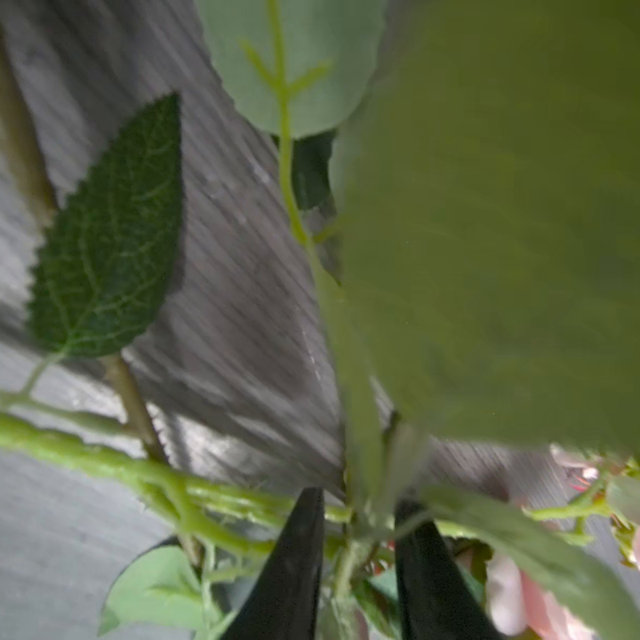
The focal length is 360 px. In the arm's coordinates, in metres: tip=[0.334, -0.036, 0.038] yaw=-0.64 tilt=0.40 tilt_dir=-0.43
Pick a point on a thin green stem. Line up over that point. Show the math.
Thin green stem: at (349, 553)
Spot straight below the gripper: (319, 438)
Gap right in the picture ≈ 0.000 m
Gap up in the picture ≈ -0.020 m
Picture right, in the arm's axes = (cos(yaw), sin(yaw)) = (cos(-0.64), sin(-0.64)) = (0.802, -0.597)
Picture up, in the arm's axes = (-sin(yaw), cos(yaw)) = (0.597, 0.802)
Move = gap right × picture right + gap up × picture up = 0.000 × (0.802, -0.597) + (-0.020) × (0.597, 0.802) = (-0.012, -0.016) m
Target = tip + move = (0.334, -0.036) + (-0.012, -0.016) = (0.322, -0.052) m
Distance to move = √((-0.012)² + (-0.016)²) = 0.02000 m
Lined up to begin with (within 0.02 m)? 0.02000 ≥ 0.02, so no
